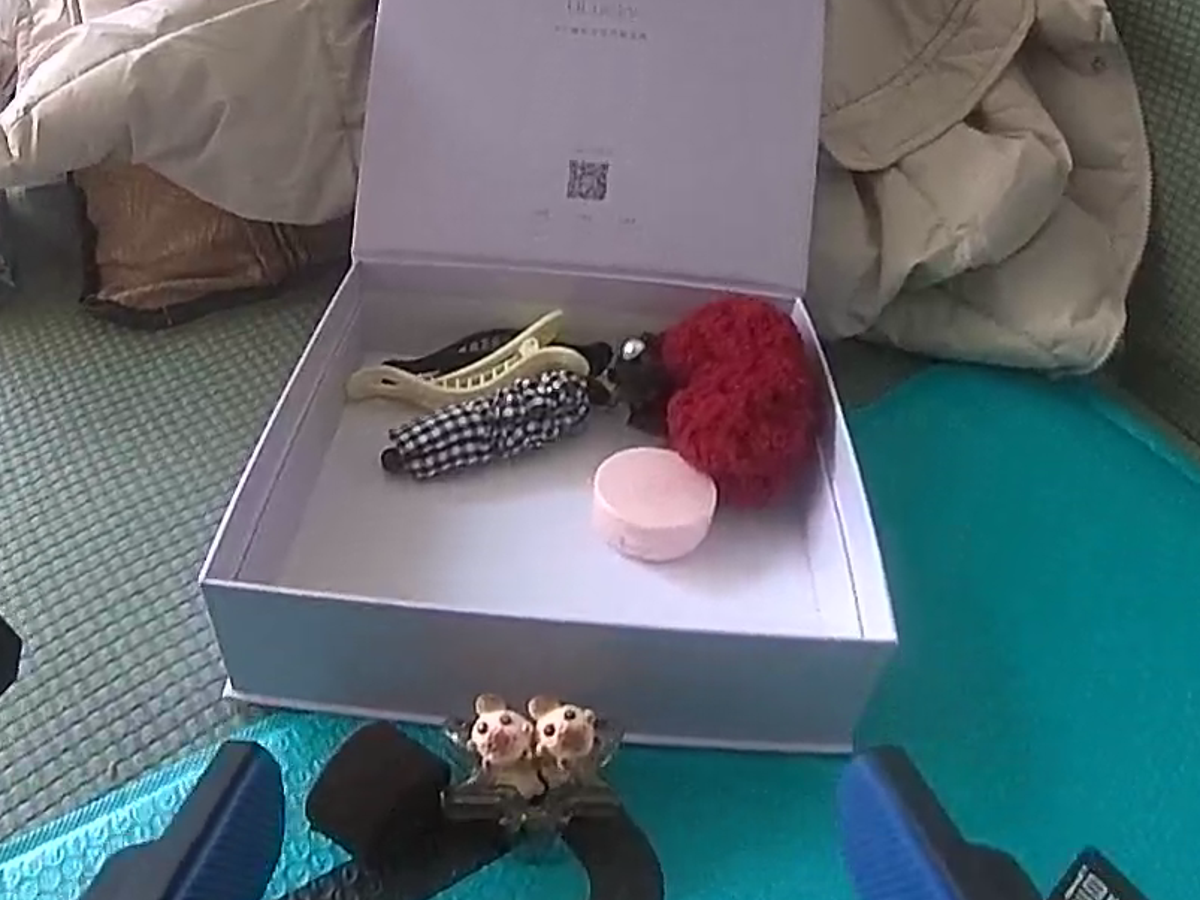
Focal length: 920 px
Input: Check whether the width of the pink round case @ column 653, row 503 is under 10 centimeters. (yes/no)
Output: yes
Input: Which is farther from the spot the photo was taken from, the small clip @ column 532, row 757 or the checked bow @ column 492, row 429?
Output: the checked bow
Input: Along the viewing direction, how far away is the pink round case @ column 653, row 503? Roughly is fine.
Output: 37 centimeters
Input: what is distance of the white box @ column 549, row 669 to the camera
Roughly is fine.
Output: 29 centimeters
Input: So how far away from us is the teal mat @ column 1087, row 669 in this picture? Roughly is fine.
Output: 35 centimeters
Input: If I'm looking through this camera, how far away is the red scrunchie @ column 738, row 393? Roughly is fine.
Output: 36 centimeters
